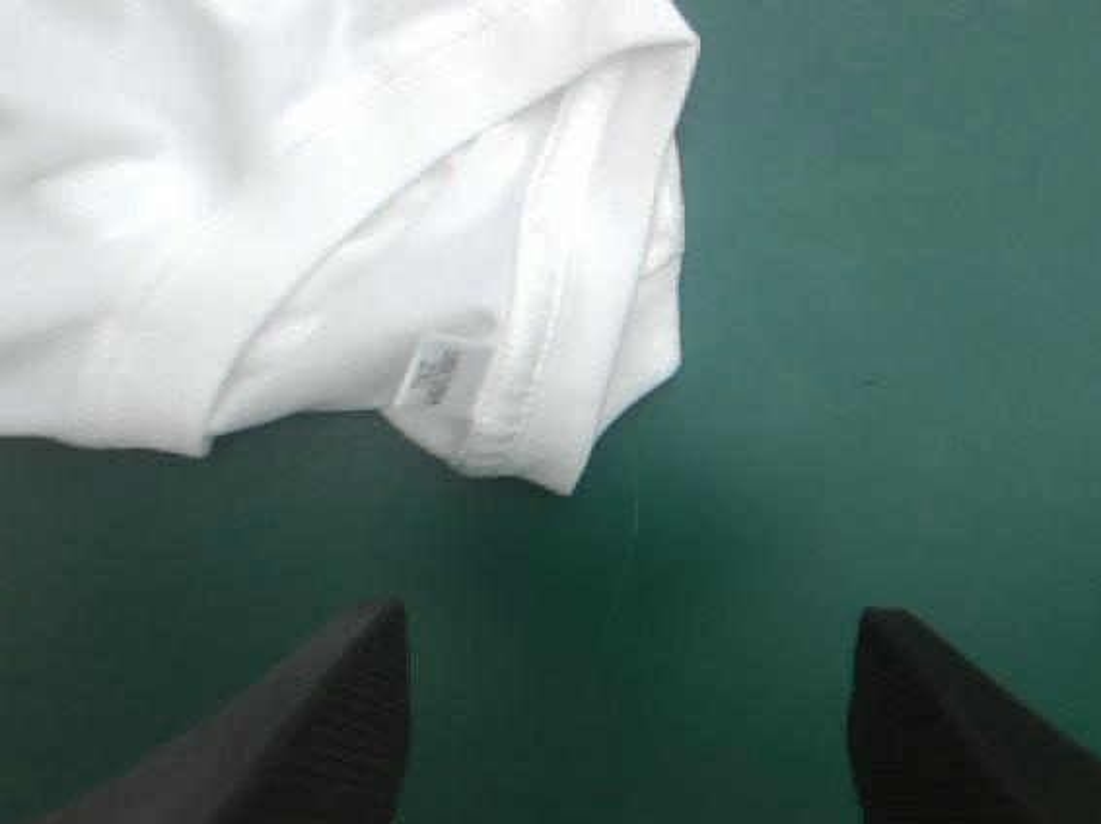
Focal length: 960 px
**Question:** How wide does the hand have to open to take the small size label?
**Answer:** approx. 1.4cm

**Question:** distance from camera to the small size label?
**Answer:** approx. 17.7cm

